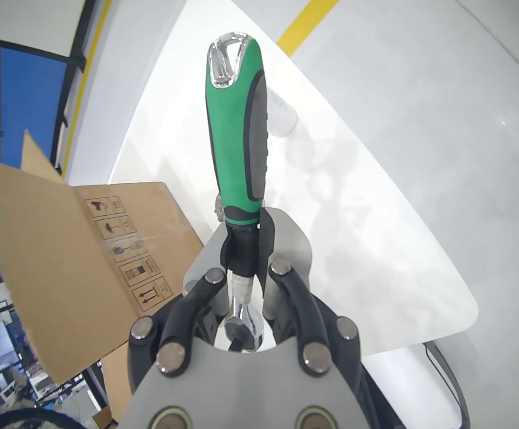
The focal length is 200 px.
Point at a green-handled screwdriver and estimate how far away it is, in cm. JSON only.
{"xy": [235, 85], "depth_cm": 7.6}
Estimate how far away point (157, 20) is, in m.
1.124
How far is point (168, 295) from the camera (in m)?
0.284
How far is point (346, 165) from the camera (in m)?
0.235
